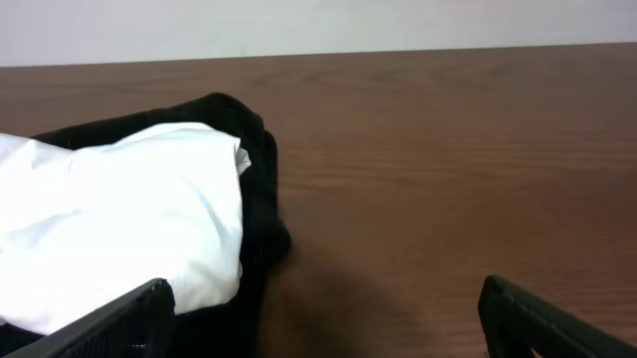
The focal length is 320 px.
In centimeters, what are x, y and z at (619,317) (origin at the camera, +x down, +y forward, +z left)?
(10.1, 23.4, -21.8)

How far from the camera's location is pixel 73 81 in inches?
19.80

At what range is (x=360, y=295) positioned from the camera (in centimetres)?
24.5

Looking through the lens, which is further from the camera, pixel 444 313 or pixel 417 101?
pixel 417 101

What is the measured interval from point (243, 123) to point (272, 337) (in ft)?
0.64

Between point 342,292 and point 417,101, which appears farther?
point 417,101

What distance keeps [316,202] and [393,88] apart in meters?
0.26

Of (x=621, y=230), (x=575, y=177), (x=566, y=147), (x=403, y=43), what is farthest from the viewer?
(x=403, y=43)

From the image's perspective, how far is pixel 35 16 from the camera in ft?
1.63

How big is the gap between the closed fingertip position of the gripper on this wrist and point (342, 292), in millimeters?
162

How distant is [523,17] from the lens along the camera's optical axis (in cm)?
58.8

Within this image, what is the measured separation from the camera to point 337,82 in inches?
19.84

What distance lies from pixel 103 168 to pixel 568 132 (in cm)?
50.1

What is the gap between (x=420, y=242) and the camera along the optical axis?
11.12 inches

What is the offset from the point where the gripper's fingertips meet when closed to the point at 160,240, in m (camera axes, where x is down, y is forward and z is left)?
(-0.002, 0.071, 0.082)

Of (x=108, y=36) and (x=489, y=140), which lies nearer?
(x=489, y=140)

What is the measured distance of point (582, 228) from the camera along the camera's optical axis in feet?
0.97

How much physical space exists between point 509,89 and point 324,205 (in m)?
0.38

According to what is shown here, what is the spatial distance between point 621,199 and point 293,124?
36.3cm

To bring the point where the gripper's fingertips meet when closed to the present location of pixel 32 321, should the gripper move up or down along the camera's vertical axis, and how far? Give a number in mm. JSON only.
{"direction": "down", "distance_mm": 30}

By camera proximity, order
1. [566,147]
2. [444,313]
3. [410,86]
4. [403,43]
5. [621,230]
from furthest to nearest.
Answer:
[403,43]
[410,86]
[566,147]
[621,230]
[444,313]

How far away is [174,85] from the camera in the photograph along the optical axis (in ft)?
1.62

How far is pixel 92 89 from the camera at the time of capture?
1.580ft

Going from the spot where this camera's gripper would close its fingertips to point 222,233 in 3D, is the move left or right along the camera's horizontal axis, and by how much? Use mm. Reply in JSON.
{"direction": "left", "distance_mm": 53}

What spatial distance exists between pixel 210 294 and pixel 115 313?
10.4 centimetres

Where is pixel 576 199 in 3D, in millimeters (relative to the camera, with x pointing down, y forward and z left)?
(20, 322, -257)

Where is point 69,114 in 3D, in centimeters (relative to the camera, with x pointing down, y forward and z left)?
(-8.7, 43.0, 33.9)
